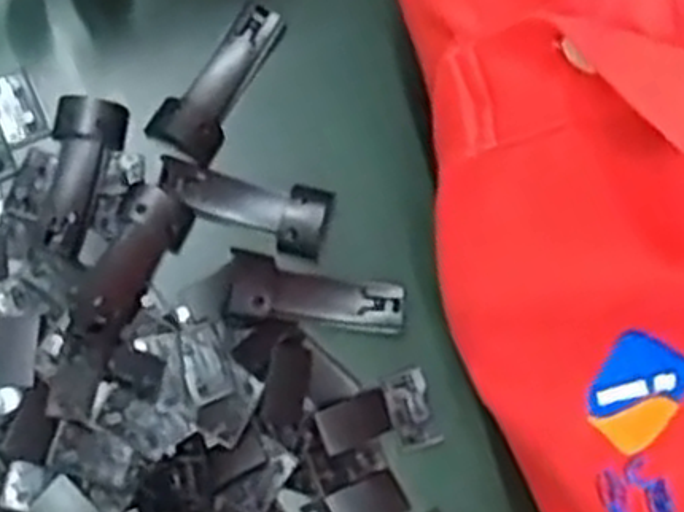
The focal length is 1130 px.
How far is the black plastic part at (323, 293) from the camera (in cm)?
39.0
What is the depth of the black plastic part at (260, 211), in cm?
39.6
